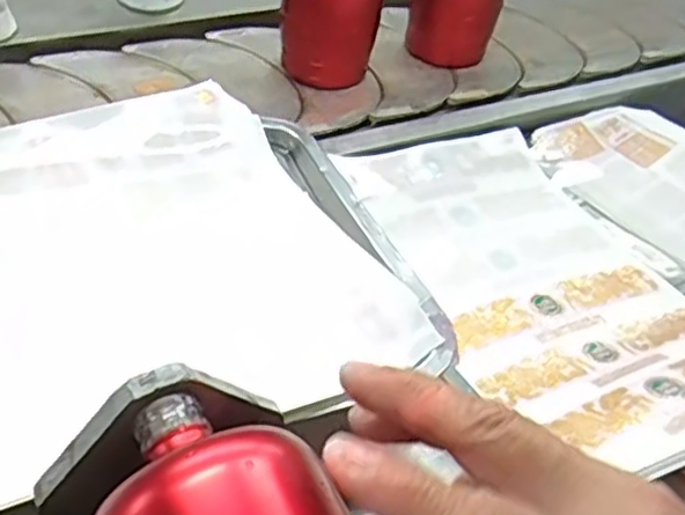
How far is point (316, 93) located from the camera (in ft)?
2.198

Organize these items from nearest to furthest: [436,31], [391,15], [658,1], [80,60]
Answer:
[80,60], [436,31], [391,15], [658,1]

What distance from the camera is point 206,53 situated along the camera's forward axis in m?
0.700

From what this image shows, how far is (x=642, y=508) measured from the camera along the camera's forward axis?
0.701 ft

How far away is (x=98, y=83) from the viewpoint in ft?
2.136

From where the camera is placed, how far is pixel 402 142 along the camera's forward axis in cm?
61.7

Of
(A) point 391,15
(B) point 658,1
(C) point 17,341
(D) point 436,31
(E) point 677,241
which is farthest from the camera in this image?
(B) point 658,1

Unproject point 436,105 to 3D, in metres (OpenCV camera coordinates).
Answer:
(0.080, -0.129, 0.674)

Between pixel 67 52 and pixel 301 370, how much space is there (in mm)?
418

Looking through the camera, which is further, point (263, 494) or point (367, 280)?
point (367, 280)

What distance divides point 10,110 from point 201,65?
0.165 metres

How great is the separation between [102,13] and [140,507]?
568 millimetres

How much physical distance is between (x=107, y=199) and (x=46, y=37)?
0.886ft

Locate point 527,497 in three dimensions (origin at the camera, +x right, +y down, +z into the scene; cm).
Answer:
(5.0, 6.5, 22.1)

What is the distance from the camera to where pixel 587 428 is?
0.421 m

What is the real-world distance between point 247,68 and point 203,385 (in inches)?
17.44

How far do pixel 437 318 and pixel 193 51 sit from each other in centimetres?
39.9

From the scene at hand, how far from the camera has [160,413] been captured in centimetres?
28.7

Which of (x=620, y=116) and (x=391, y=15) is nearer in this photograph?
(x=620, y=116)

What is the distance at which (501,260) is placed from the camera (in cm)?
55.6

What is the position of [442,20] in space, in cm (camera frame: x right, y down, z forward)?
(9.2, -21.8, 72.8)

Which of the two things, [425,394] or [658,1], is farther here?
[658,1]

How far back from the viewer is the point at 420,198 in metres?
0.590
